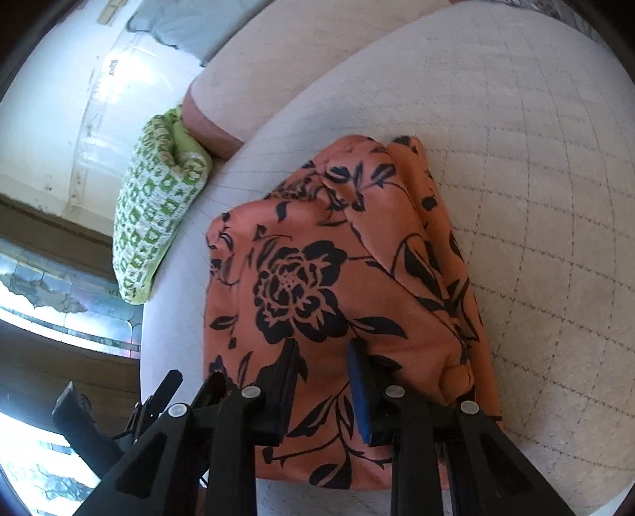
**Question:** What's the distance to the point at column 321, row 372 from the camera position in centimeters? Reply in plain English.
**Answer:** Around 12.3 cm.

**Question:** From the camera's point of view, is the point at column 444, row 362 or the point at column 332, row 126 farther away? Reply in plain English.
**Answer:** It's the point at column 332, row 126.

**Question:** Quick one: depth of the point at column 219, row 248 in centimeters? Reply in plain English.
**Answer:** Maybe 27.6 cm.

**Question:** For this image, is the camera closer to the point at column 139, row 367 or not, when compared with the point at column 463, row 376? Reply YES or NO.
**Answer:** NO

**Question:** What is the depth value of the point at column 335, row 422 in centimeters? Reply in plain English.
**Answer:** Close to 10.5 cm.

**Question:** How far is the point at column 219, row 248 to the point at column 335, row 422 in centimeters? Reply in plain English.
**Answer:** 23.2 cm

